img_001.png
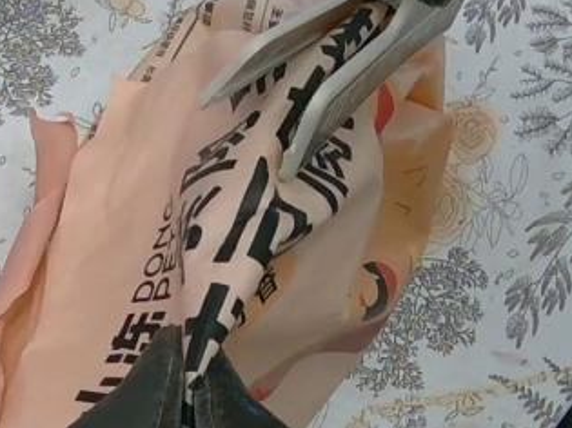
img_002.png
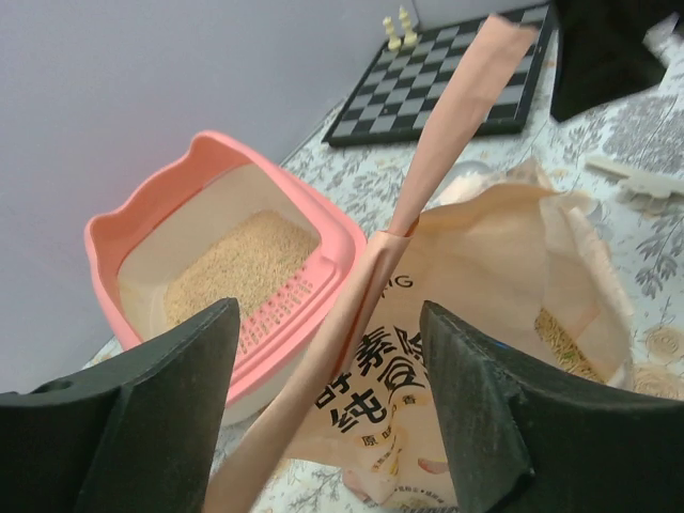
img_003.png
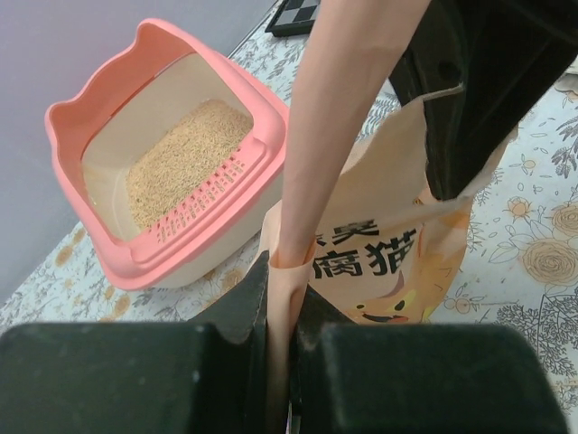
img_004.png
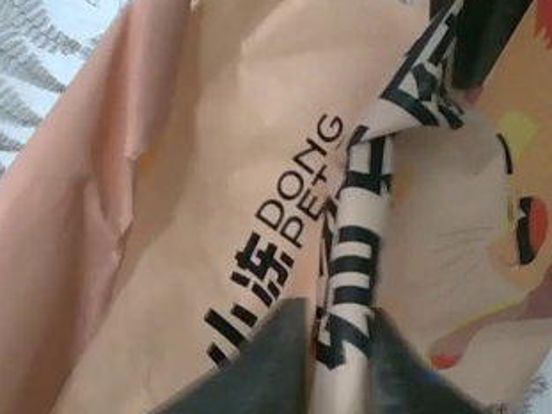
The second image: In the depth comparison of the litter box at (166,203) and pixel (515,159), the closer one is pixel (515,159).
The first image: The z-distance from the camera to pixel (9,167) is 0.285 m.
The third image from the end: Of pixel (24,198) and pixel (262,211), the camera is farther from pixel (262,211).
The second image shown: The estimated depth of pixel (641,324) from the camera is 0.343 m.
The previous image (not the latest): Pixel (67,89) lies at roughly 0.552 m from the camera.
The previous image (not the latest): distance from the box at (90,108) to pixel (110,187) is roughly 0.122 m
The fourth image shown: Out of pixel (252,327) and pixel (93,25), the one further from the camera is pixel (93,25).
